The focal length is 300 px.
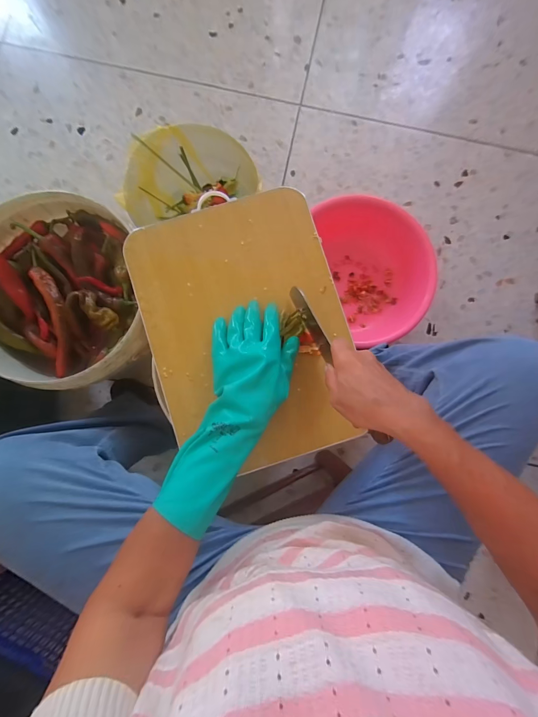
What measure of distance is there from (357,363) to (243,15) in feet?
3.831

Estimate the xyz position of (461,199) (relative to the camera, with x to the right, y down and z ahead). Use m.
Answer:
(0.548, -0.451, 0.858)

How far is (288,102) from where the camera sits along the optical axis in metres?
0.869

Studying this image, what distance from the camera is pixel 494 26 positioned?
36.20 inches

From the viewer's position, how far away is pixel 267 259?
46.2cm

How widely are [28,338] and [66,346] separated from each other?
66mm

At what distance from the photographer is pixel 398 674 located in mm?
177

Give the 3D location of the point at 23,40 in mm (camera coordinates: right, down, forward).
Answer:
(-700, -908, 863)

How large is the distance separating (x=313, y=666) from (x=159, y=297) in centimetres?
43.6

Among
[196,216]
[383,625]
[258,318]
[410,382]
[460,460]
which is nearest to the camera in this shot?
[383,625]

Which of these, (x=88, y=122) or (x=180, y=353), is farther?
(x=88, y=122)

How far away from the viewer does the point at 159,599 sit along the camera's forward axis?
0.928ft

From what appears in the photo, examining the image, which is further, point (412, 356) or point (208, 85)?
point (208, 85)

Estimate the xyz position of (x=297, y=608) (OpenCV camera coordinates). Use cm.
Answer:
(2.0, 17.4, 21.0)

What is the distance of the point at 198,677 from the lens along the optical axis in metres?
0.191

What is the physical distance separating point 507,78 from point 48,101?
1.333m

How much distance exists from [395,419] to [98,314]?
1.511ft

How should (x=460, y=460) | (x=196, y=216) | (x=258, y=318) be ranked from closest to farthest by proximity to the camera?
(x=460, y=460) < (x=258, y=318) < (x=196, y=216)

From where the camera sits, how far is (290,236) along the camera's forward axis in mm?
464

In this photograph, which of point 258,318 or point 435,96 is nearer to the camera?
point 258,318

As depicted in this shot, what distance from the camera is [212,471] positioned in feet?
1.080

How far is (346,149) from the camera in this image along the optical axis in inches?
34.06

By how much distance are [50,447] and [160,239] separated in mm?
325
